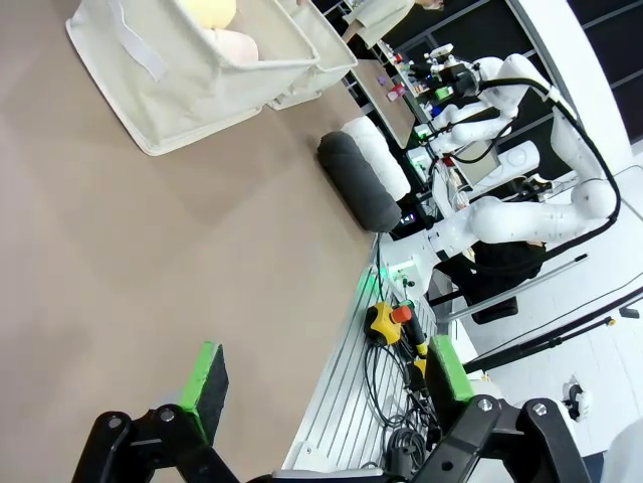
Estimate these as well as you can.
Let me know the depth of the spot at (27, 411). Reply in plain English.
160 mm from the camera.
Find the distance between the spot at (532, 53) and the spot at (70, 300). Reply in plain English.
Around 4776 mm, point to point.
Say the depth of the spot at (15, 195). Reply in plain English.
Roughly 206 mm from the viewpoint.
Give me the range from the camera to the spot at (70, 300). Reply in plain English.
Roughly 221 mm.
nearer the camera? the spot at (416, 40) or the spot at (73, 349)
Reply in plain English.
Looks like the spot at (73, 349).
Depth to the spot at (596, 73), please. Reply in plain English.
The camera is 2985 mm from the spot at (596, 73).
Tell me the distance from the camera to the spot at (532, 53). Reply in plain English.
The camera is 3386 mm from the spot at (532, 53).
